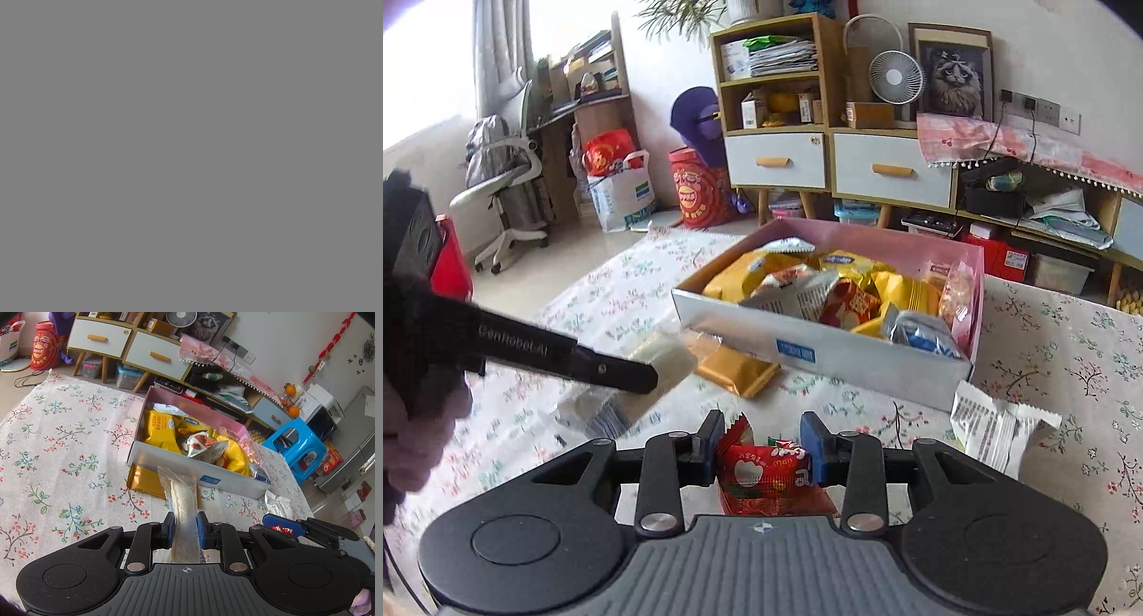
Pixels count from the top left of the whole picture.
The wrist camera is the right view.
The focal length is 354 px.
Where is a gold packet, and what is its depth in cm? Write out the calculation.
Position in the image: (737, 370)
Edges: (729, 392), (744, 352)
Span in the image = sqrt((744 - 729)**2 + (392 - 352)**2) = 43 px
Actual span ~ 3.4 cm
Depth = focal length * actual span / span in the image = 354 * 3.4 / 43 = 28.0 cm
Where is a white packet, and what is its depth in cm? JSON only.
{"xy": [996, 426], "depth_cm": 15.7}
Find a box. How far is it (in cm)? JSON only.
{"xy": [825, 351], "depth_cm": 24.5}
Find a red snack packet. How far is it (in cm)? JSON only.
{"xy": [770, 481], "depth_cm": 10.4}
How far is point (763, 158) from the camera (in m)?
1.081
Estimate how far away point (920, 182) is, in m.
0.890
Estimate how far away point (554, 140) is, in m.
1.659
